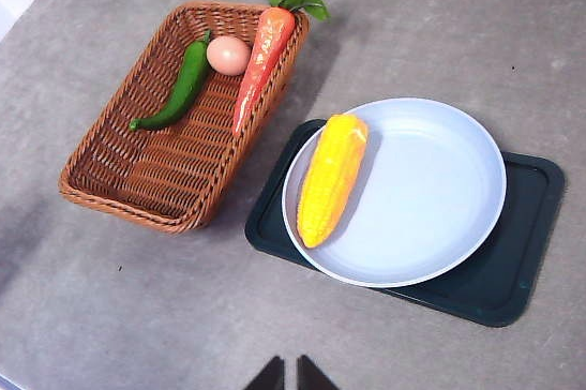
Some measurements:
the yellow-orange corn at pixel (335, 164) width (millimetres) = 44
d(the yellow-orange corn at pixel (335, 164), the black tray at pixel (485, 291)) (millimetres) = 169
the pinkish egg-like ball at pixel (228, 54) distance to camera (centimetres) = 55
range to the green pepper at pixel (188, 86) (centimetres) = 56
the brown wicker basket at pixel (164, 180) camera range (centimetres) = 54
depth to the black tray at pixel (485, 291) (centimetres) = 40
